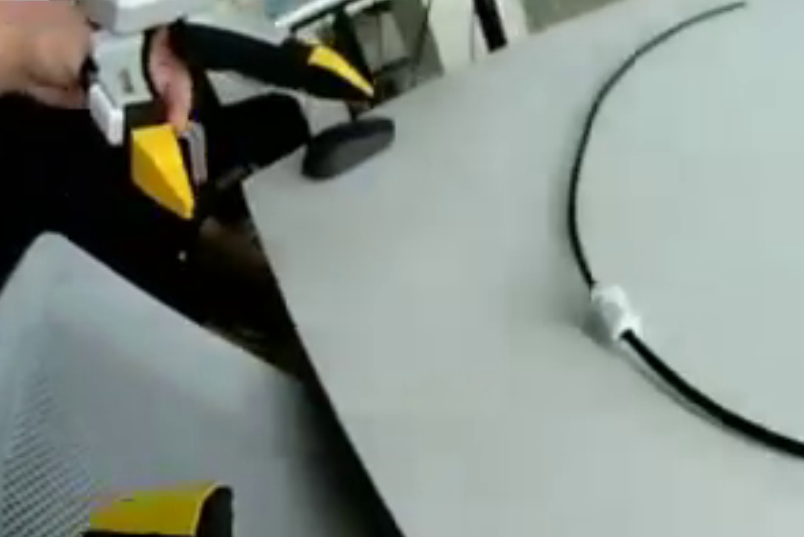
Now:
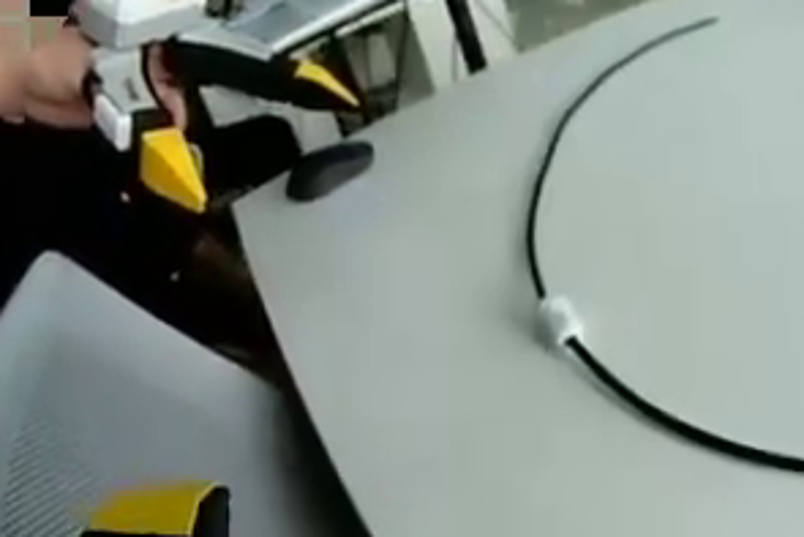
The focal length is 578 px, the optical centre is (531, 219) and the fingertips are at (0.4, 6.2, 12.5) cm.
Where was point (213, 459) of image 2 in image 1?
[224, 451]
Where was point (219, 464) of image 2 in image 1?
[231, 457]
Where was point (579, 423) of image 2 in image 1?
[635, 422]
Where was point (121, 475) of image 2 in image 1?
[123, 470]
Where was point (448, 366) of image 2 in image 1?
[487, 358]
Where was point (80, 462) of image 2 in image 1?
[80, 455]
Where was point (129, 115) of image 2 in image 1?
[121, 109]
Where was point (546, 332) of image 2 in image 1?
[598, 324]
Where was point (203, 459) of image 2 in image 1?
[212, 452]
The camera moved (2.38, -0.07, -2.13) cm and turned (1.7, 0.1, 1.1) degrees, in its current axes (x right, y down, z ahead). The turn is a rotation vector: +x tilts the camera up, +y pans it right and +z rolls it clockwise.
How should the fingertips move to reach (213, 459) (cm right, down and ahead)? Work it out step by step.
In image 1: (224, 451)
Lens distortion: too large to triangulate
Depth by eye ≈ 28.6 cm
Right of the camera ≈ -19.0 cm
Down from the camera ≈ 14.3 cm
From the fingertips = (right, down, depth) - fingertips = (-19.0, 14.3, 28.6) - (0.4, 6.2, 12.5) = (-19.4, 8.1, 16.1) cm
Would the fingertips close on that exact spot? no
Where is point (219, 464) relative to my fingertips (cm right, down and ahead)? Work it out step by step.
In image 1: (231, 457)
Lens distortion: too large to triangulate
Depth by eye ≈ 28.5 cm
Right of the camera ≈ -18.6 cm
Down from the camera ≈ 14.6 cm
From the fingertips = (right, down, depth) - fingertips = (-18.6, 14.6, 28.5) - (0.4, 6.2, 12.5) = (-19.0, 8.4, 16.0) cm
Would the fingertips close on that exact spot? no
